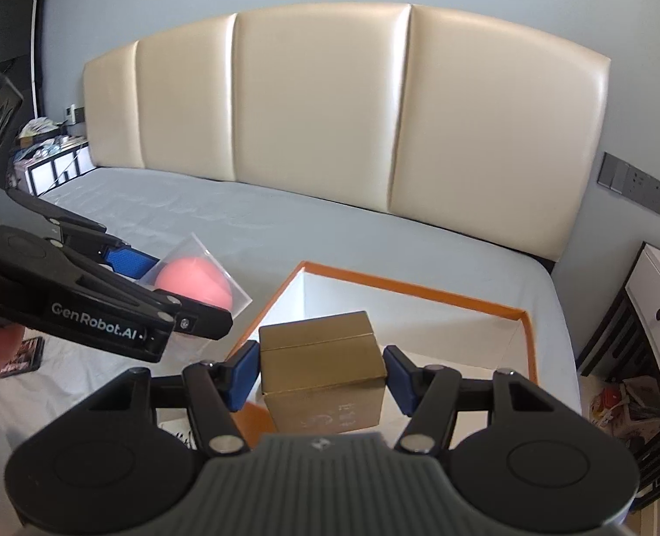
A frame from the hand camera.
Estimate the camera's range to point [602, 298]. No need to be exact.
Somewhere near 72 cm.
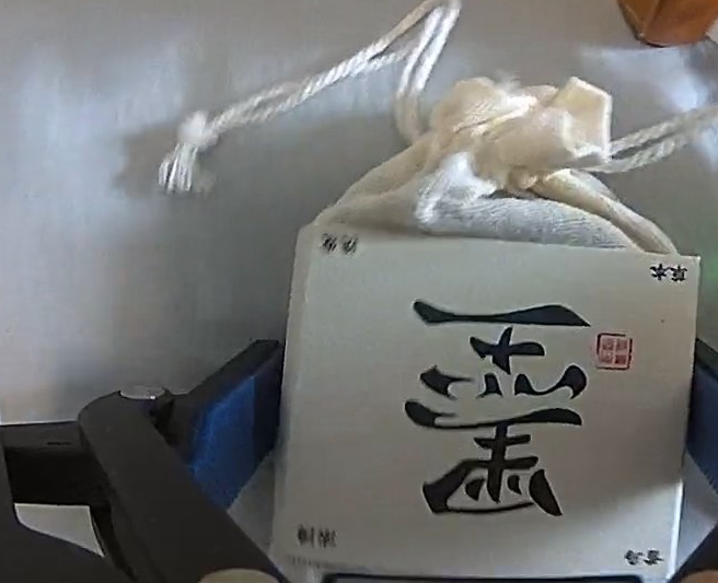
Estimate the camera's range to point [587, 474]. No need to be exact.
Somewhere near 12 cm.
